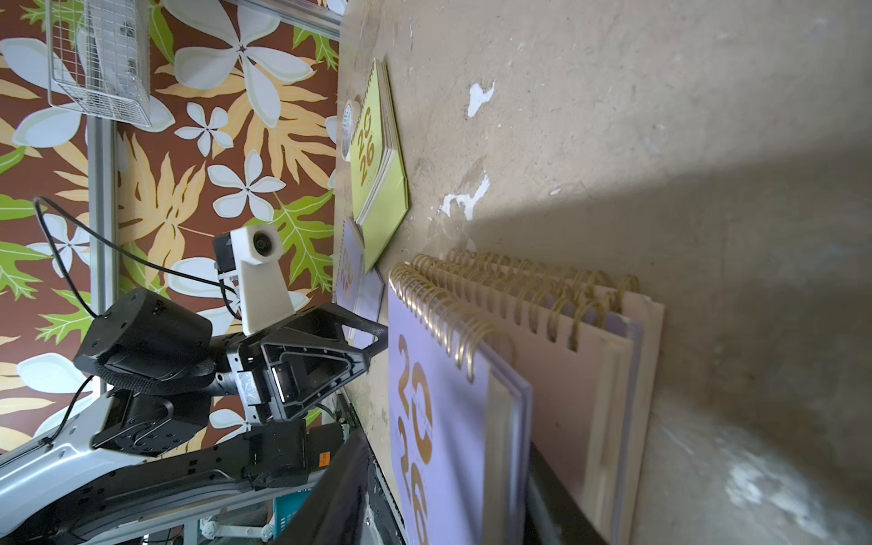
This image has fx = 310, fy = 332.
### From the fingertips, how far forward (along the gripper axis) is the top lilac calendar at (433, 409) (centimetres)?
About 1.9 centimetres.

